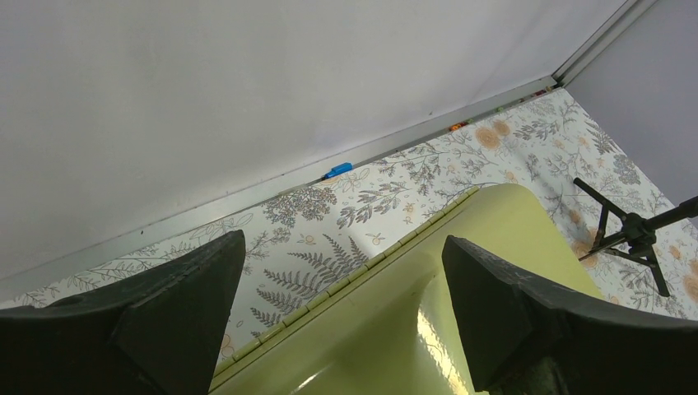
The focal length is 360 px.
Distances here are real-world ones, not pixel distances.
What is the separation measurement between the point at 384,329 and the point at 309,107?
0.231 m

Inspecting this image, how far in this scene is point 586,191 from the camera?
494mm

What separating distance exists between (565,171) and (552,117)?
11.2 centimetres

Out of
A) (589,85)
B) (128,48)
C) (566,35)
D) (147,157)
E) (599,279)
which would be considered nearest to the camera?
(128,48)

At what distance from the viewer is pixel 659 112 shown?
58.9cm

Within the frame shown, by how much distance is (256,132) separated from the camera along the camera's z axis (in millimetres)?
311

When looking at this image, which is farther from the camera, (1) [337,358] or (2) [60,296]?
(2) [60,296]

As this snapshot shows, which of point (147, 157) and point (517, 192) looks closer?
point (517, 192)

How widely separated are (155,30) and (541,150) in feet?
1.737

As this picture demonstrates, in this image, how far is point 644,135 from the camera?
2.032ft

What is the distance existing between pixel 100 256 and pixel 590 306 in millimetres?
371

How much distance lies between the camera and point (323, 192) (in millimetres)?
398

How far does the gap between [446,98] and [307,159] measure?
0.220 meters

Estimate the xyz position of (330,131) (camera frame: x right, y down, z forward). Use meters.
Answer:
(-0.022, -0.076, 0.384)

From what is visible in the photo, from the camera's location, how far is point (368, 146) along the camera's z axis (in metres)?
0.463

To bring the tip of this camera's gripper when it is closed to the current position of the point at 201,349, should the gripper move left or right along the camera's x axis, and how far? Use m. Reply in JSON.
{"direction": "left", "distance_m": 0.041}

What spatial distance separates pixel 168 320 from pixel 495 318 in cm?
8.7

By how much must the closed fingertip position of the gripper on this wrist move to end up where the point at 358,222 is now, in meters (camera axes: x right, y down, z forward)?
(0.011, 0.005, 0.243)

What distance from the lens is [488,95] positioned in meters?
0.573

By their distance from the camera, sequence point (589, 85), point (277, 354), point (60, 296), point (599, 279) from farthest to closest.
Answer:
1. point (589, 85)
2. point (599, 279)
3. point (60, 296)
4. point (277, 354)

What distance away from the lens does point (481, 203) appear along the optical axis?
19.6 centimetres

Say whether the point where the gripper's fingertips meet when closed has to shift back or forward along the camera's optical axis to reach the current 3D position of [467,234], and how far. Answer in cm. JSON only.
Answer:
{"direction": "forward", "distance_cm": 2.8}

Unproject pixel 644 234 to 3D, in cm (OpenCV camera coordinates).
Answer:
(34.1, 3.9, 40.5)

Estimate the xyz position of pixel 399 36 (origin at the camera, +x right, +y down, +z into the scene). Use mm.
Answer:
(42, -143, 305)

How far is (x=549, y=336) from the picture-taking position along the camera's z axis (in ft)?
0.246

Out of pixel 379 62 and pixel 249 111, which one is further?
pixel 379 62

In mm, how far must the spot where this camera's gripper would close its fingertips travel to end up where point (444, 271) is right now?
49
